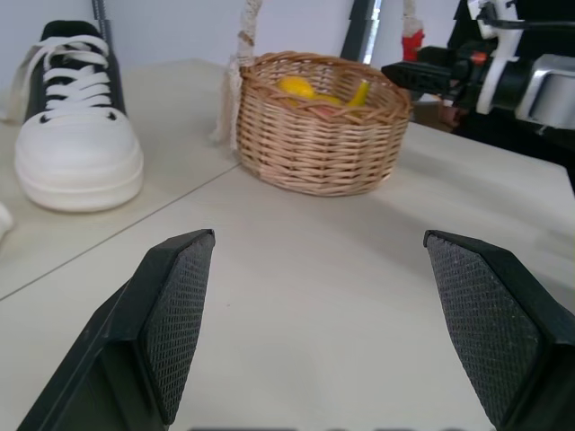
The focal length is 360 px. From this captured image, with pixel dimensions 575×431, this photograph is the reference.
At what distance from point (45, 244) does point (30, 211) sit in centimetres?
4.9

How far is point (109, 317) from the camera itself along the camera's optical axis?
62 millimetres

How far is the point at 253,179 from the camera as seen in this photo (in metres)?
0.385

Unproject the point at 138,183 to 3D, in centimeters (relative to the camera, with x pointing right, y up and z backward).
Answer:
(-13.8, 3.1, -32.7)

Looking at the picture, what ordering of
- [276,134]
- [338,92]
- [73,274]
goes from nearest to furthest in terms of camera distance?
[73,274]
[276,134]
[338,92]

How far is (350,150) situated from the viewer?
34.6 cm

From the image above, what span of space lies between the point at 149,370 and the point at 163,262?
0.021m

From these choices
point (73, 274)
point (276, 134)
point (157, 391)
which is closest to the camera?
point (157, 391)

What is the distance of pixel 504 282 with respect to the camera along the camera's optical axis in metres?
0.068

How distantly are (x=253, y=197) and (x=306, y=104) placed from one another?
0.336ft

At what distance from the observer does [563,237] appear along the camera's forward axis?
381 mm

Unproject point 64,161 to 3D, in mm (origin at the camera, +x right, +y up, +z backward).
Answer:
(-176, 44, -277)

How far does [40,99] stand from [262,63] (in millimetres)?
238

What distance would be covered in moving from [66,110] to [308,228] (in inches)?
9.17

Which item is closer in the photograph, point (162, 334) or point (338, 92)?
point (162, 334)

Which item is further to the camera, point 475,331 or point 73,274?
point 73,274

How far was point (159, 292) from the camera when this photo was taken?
0.066m

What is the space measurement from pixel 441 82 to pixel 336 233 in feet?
0.589

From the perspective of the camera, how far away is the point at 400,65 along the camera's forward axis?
1.179ft

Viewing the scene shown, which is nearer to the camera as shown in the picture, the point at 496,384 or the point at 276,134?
the point at 496,384

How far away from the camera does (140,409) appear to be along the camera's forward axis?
0.063 m

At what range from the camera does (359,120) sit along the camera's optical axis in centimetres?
33.3

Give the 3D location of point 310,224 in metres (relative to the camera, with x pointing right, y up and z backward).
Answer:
(0.021, -0.007, -0.328)
